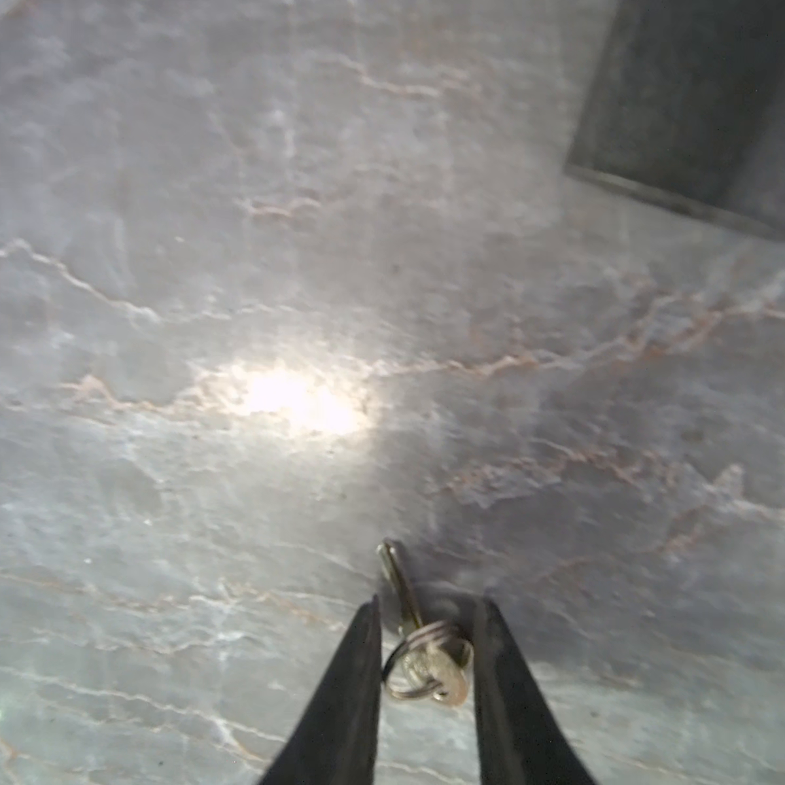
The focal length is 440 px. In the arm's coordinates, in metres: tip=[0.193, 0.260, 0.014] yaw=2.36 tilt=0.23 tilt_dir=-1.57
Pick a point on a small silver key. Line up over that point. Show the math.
Small silver key: at (434, 669)
Spot straight below the gripper: (424, 618)
Offset right in the image ~ 0.002 m
Offset up in the image ~ -0.011 m
Image right, in the arm's axes = (cos(yaw), sin(yaw)) = (cos(2.36), sin(2.36)) = (-0.710, 0.704)
Image up, in the arm's axes = (-sin(yaw), cos(yaw)) = (-0.704, -0.710)
Move = offset right * image right + offset up * image up = 0.002 * (-0.710, 0.704) + (-0.011) * (-0.704, -0.710) = (0.006, 0.009) m
Target = tip + move = (0.193, 0.260) + (0.006, 0.009) = (0.199, 0.269) m
Length of the move = sqrt(0.006**2 + 0.009**2) = 0.011 m
Lined up before the move (within 0.02 m)? 0.011 < 0.02, so yes
